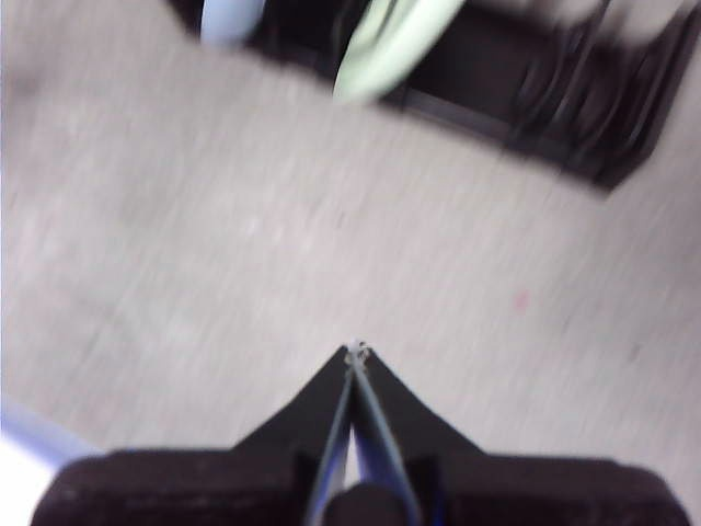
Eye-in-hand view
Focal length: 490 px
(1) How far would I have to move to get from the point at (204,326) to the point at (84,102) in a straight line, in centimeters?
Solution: 24.0 cm.
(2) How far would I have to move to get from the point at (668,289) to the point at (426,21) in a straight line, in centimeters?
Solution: 27.2 cm.
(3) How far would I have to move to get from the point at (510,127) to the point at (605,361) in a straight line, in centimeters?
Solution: 19.4 cm.
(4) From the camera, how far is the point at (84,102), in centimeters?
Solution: 45.6 cm.
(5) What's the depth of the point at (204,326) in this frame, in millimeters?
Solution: 409 mm.
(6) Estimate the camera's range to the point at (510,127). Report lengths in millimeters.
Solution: 393 mm.
